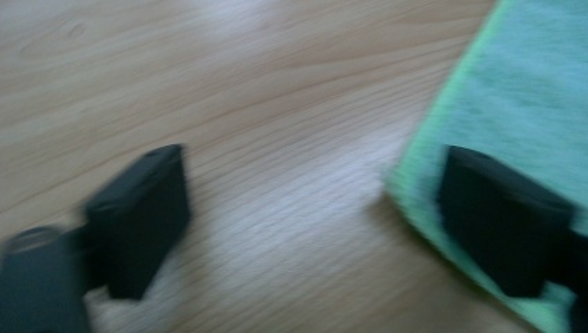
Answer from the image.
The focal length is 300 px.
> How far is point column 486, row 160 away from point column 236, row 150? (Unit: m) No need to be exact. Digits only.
0.08
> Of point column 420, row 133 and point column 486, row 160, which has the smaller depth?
point column 486, row 160
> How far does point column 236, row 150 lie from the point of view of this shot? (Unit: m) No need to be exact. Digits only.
0.11
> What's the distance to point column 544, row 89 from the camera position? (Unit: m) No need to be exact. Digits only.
0.12
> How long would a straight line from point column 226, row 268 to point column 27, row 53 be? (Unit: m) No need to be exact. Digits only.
0.13
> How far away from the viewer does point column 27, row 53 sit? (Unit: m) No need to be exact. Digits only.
0.13
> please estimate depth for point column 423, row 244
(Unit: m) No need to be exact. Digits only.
0.10
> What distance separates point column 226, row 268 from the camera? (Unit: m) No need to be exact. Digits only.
0.09
